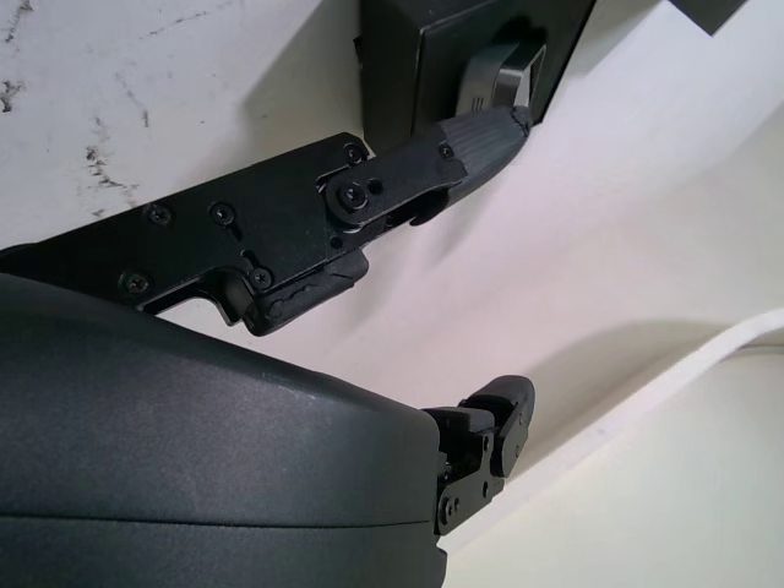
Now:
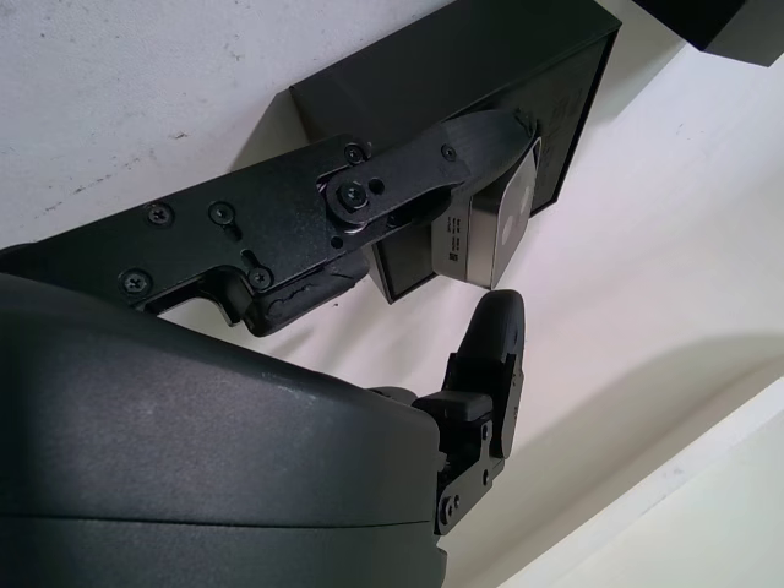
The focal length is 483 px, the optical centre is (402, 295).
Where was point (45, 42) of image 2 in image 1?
out of view
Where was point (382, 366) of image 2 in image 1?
[356, 299]
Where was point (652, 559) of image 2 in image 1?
[572, 514]
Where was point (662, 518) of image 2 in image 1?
[583, 479]
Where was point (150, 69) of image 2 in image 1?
out of view
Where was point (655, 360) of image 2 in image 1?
[587, 339]
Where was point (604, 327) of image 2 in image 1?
[543, 307]
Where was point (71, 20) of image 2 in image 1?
out of view
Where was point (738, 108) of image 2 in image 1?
[679, 94]
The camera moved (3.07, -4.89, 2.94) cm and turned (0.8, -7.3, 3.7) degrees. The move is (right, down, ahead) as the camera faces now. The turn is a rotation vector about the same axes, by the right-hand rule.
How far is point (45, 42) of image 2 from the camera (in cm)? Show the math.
In image 1: out of view, so can't triangulate
Estimated depth ≈ 9.3 cm
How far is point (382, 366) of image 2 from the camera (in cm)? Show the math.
In image 1: (356, 299)
Lens distortion: small
With the camera's turn undone = (356, 299) rotated by (-0.8, 7.3, -3.7) degrees = (418, 307)
Parallax in y = 307 − 366 = -59 px
Pixels from centre = 307 − 295 = 12 px
Depth = (focal length × move down − pixels from centre × move ahead) / parallax = (483 × (-4.89) − 12 × 2.94) / (-59) = (-2361.87 − 35.28) / (-59) = -2397.15 / (-59) = 40.6 cm
